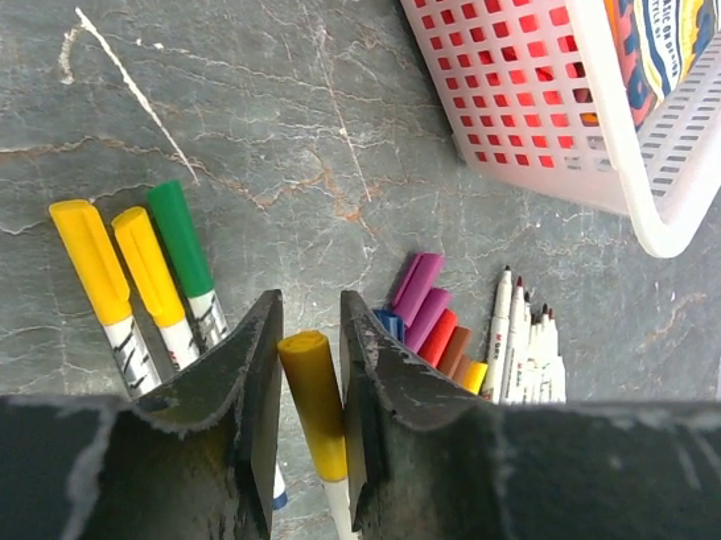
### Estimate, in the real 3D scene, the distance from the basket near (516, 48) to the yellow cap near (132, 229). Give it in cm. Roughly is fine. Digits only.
16

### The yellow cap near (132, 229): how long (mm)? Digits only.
41

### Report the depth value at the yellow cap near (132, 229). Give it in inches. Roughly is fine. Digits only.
7

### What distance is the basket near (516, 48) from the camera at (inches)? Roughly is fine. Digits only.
8

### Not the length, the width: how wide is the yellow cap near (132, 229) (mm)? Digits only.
11

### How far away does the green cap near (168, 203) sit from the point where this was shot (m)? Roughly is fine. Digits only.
0.17

